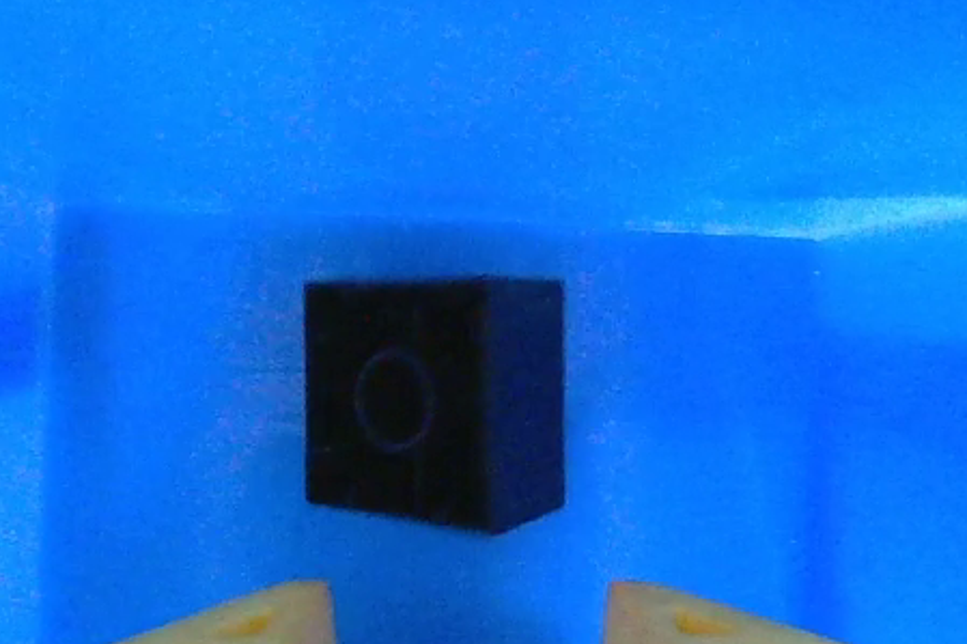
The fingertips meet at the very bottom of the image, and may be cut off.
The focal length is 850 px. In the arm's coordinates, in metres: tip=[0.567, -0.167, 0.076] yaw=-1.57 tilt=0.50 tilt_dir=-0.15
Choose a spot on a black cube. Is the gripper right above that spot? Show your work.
Black cube: at (433, 375)
Where the gripper would land: (443, 537)
Offset right in the picture ≈ -0.002 m
Offset up in the picture ≈ 0.027 m
Picture right, in the arm's axes = (cos(yaw), sin(yaw)) = (cos(-1.57), sin(-1.57)) = (0.001, -1.000)
Picture up, in the arm's axes = (-sin(yaw), cos(yaw)) = (1.000, 0.001)
Move = offset right × picture right + offset up × picture up = -0.002 × (0.001, -1.000) + 0.027 × (1.000, 0.001) = (0.027, 0.002) m
Goal = tip + move = (0.567, -0.167) + (0.027, 0.002) = (0.594, -0.165) m
Length of the move = √(0.027² + 0.002²) = 0.027 m
Lined up (within 0.02 m)? 0.027 ≥ 0.02, so no
